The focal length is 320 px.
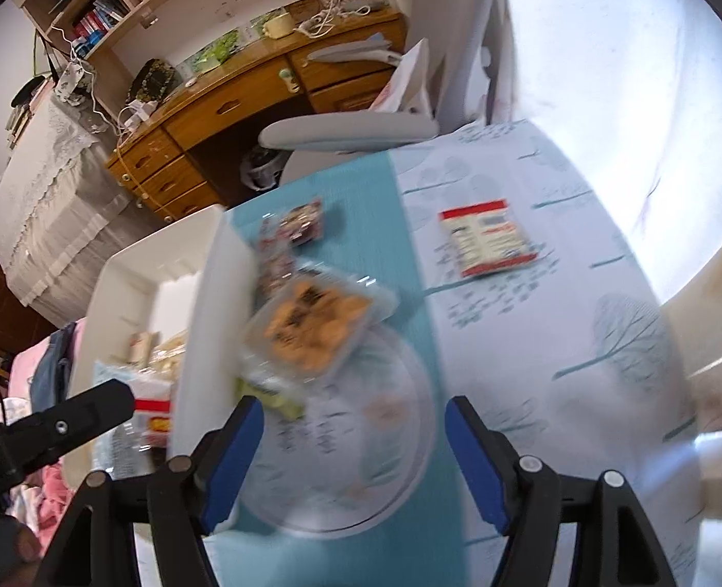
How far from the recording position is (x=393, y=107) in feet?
1.54

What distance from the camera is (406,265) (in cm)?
29.0

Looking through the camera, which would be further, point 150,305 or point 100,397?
point 150,305

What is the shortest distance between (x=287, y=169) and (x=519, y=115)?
603 mm

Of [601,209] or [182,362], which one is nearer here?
[182,362]

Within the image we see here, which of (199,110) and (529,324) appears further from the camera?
(199,110)

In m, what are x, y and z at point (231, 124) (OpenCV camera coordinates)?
(-0.422, -0.569, 0.878)

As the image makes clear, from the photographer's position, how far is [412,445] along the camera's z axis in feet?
0.70

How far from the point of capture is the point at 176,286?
0.38 metres

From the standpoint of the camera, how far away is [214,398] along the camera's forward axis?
228 millimetres

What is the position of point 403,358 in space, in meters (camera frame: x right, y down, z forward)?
(0.035, 0.052, 0.250)

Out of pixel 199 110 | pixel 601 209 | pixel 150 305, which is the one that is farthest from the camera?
pixel 199 110

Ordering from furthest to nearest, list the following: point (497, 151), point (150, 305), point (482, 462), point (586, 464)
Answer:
point (150, 305), point (497, 151), point (586, 464), point (482, 462)

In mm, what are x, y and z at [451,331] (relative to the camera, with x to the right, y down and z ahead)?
(74, 30, 248)

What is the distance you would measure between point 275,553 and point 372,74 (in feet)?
3.51

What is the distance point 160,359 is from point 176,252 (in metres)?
0.13

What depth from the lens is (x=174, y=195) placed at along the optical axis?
1.07m

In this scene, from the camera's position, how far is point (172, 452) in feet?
0.56

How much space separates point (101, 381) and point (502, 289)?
387 mm

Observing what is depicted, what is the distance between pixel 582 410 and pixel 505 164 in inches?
10.63

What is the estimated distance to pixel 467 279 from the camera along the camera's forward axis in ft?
0.87

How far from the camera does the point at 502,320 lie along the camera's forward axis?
23.9cm

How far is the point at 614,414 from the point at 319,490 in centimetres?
24.6
